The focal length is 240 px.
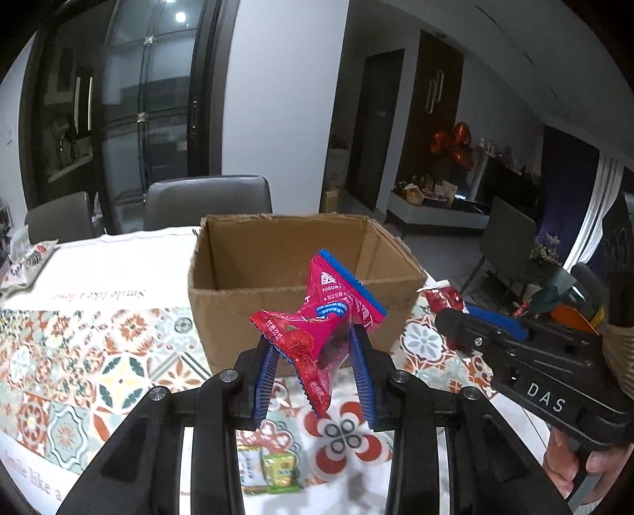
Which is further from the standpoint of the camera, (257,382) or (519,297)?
(519,297)

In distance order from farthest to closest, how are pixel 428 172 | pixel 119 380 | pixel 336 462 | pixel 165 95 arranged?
pixel 428 172
pixel 165 95
pixel 119 380
pixel 336 462

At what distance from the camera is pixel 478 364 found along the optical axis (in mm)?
314

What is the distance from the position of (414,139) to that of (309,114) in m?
1.50

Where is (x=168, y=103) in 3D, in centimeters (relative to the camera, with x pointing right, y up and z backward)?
(-79.0, 90.1, -91.6)

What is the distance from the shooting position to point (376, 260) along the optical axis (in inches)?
13.10

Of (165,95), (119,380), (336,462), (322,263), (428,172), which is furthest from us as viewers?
(428,172)

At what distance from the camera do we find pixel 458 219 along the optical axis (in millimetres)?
2375

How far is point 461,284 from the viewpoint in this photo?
1.78 m

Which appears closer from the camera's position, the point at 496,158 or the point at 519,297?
the point at 519,297

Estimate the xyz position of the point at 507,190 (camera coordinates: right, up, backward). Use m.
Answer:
(2.904, 1.187, -2.676)

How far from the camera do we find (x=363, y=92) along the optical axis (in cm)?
264.7

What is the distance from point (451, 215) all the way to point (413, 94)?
1354 mm

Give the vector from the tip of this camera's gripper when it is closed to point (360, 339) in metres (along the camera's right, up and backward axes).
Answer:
(0.021, 0.003, 0.024)

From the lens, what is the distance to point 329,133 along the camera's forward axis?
122.0 centimetres

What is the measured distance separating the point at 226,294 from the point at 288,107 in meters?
1.24

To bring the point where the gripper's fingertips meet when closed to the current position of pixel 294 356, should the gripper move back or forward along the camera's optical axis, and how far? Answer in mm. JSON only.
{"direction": "back", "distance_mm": 33}

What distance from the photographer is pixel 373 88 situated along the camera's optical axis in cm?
243.6

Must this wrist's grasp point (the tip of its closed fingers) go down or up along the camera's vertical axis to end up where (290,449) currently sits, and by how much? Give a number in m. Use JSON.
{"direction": "down", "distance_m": 0.155}

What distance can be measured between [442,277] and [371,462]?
6.290 feet

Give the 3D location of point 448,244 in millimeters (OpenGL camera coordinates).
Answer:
(1470, 273, -2377)

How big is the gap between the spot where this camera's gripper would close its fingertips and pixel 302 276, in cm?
24.0

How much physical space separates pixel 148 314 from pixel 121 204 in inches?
53.20

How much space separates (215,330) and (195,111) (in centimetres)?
131.8

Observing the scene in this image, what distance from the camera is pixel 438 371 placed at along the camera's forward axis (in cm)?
30.4

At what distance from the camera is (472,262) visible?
83.88 inches
